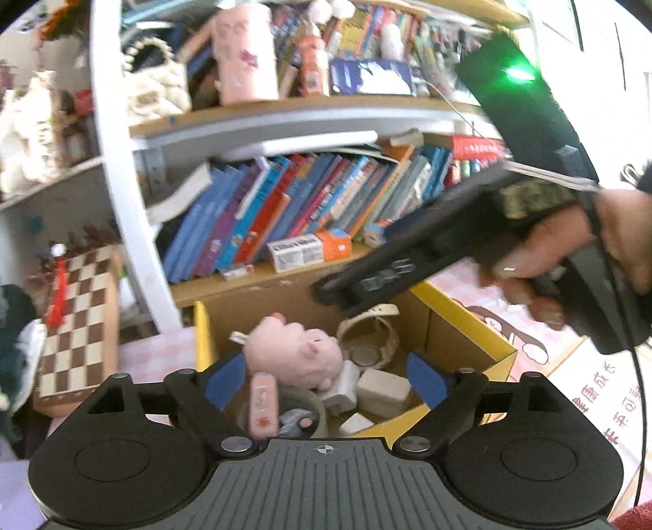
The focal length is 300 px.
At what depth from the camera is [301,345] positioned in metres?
0.295

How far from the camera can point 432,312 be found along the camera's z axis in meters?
0.302

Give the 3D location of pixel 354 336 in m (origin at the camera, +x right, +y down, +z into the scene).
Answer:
(0.035, 0.069, 0.380)

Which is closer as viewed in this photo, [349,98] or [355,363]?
[355,363]

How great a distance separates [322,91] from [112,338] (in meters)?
0.492

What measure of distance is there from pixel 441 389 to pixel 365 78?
20.10 inches

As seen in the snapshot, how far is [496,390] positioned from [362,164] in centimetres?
53.7

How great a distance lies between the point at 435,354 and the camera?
1.019ft

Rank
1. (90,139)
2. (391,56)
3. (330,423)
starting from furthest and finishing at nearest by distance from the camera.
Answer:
(391,56) → (90,139) → (330,423)

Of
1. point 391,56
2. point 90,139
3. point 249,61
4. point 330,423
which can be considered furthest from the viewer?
point 391,56

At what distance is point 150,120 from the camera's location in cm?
33.8

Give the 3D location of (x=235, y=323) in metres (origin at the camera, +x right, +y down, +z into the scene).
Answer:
(-0.106, 0.049, 0.338)

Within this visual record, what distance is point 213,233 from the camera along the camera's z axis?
0.512 m

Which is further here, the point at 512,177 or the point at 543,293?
the point at 543,293

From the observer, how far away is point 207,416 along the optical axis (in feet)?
0.228

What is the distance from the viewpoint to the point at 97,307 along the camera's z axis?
0.348 metres

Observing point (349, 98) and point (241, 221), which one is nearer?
point (349, 98)

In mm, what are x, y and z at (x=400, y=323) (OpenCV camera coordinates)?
(90, 52, 364)

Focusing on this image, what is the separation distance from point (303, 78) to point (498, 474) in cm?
53.1

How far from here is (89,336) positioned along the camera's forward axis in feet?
1.050

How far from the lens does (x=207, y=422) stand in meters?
0.066

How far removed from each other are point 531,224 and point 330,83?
17.74 inches

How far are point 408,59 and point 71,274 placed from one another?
2.421 ft
